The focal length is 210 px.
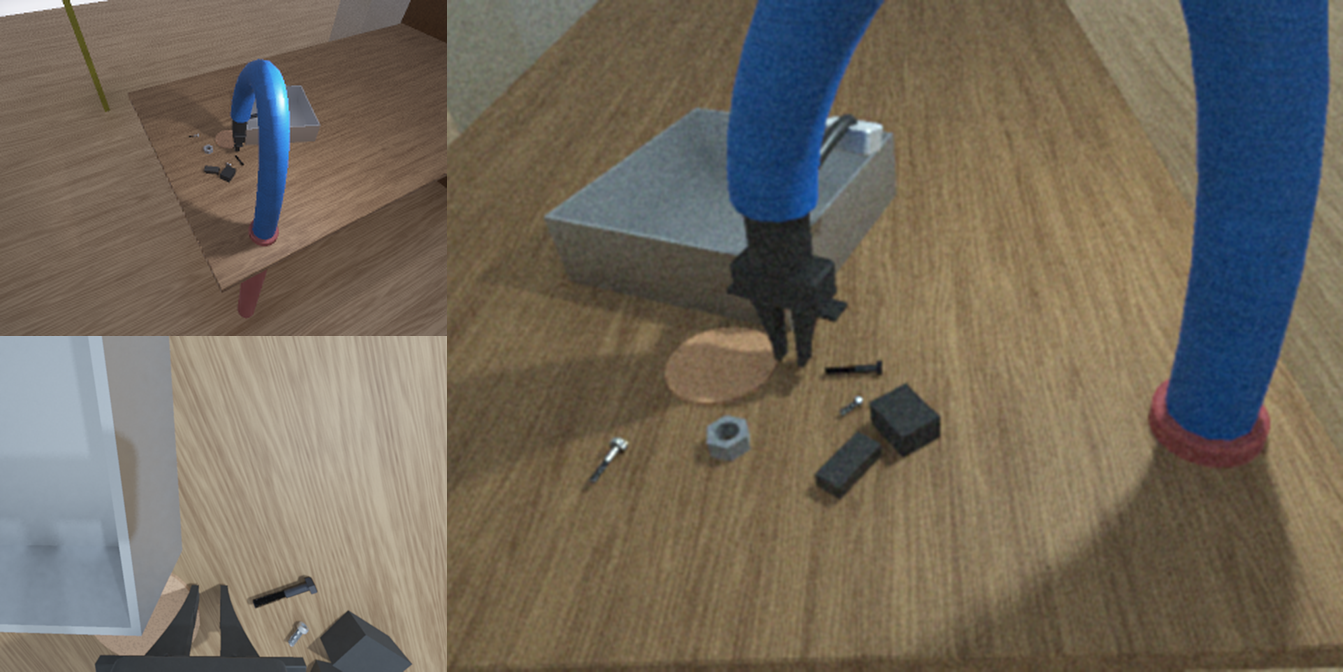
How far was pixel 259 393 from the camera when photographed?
142 mm

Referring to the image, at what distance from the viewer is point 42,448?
154mm

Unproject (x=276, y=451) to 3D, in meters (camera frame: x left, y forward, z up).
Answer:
(-0.038, 0.152, 0.037)

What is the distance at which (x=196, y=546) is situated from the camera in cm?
17.4

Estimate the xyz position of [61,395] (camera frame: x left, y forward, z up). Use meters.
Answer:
(0.110, 0.144, 0.074)

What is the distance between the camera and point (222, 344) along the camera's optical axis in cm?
13.6

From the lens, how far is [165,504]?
0.429 feet

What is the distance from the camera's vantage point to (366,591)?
179 millimetres

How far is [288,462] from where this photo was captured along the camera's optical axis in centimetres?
15.3

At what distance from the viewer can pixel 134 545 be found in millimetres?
88

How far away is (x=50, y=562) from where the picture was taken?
150 millimetres

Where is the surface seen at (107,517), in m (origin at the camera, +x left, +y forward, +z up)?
(0.091, 0.167, -0.011)
